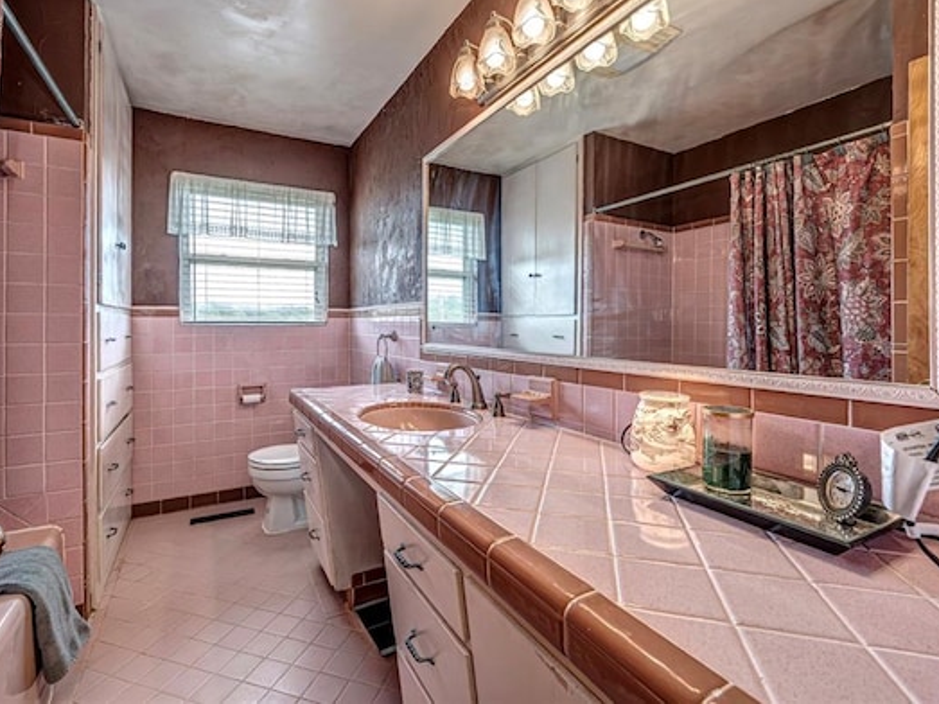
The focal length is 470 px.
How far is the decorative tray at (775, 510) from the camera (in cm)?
72.8
